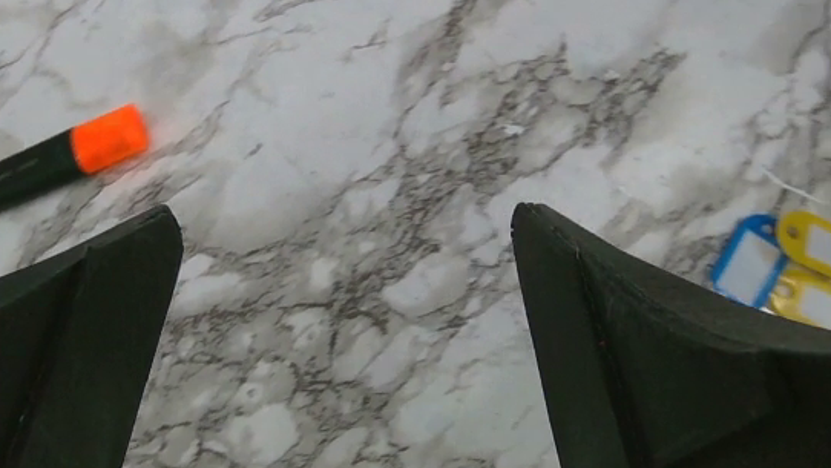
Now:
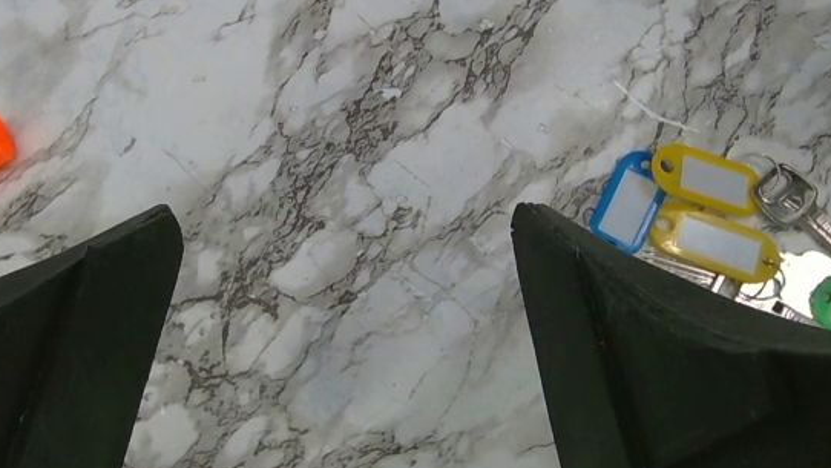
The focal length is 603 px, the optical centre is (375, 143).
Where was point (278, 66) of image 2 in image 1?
[404, 92]
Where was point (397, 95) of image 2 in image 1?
[519, 133]
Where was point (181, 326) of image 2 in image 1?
[291, 328]
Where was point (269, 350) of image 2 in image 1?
[375, 363]
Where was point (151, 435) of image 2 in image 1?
[252, 430]
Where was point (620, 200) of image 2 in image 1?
[739, 260]
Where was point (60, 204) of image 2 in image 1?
[184, 198]
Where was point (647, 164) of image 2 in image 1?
[769, 229]
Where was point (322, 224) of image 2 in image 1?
[437, 248]
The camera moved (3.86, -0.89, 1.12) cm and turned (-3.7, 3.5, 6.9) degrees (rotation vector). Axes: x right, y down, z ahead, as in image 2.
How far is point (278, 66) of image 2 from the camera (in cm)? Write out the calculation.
In image 1: (404, 92)
Lens distortion: small
Without the rotation = (404, 92) rotated by (3.7, -3.5, -6.9) degrees = (359, 52)
Parallax in x = 359 - 278 = 81 px
Pixels from centre = 359 - 375 = -16 px
Depth = (focal length * move right - pixels from centre * move ahead) / parallax = (603 * 3.86 - (-16) * 1.12) / 81 = (2327.58 - (-17.92)) / 81 = 2345.5 / 81 = 29.0 cm
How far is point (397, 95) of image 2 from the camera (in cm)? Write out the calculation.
In image 1: (519, 133)
Lens distortion: small
Without the rotation = (519, 133) rotated by (3.7, -3.5, -6.9) degrees = (477, 79)
Parallax in x = 477 - 397 = 80 px
Pixels from centre = 477 - 375 = 102 px
Depth = (focal length * move right - pixels from centre * move ahead) / parallax = (603 * 3.86 - 102 * 1.12) / 80 = (2327.58 - 114.24) / 80 = 2213.34 / 80 = 27.7 cm
